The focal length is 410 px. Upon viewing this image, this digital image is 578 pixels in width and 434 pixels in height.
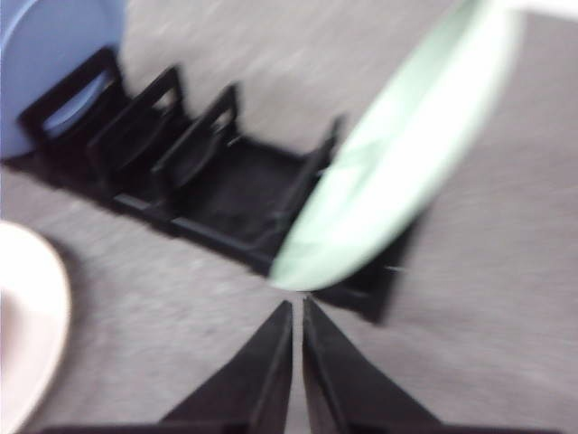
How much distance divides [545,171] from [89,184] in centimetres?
39.2

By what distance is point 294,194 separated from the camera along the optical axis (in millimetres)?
263

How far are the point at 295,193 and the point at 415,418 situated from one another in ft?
0.66

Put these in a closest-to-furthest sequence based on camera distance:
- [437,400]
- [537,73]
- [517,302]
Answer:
[437,400] → [517,302] → [537,73]

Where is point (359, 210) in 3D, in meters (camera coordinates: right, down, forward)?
(0.025, -0.002, 0.162)

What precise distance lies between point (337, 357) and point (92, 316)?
25.9 centimetres

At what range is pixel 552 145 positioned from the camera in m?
0.38

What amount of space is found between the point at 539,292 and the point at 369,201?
0.688 feet

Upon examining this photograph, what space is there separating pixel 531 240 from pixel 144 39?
474 millimetres

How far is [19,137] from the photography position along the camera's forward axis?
0.32 m

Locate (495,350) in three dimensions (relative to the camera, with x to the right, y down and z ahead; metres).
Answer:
(0.132, 0.090, 0.274)

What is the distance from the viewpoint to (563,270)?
1.009ft

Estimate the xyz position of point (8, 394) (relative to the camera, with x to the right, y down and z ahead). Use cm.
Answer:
(-18.6, 11.5, 26.2)

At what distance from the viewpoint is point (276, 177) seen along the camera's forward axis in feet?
1.18

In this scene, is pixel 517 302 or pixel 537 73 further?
pixel 537 73

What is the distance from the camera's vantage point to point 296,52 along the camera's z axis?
0.48 metres

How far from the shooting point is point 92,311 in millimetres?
296

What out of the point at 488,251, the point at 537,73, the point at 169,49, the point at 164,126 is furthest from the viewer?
the point at 169,49

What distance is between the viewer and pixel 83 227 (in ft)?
1.11

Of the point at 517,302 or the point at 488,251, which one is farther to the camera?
the point at 488,251

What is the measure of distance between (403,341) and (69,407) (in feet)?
0.72

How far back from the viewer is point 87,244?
0.33 metres

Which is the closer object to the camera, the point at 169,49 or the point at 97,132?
the point at 97,132
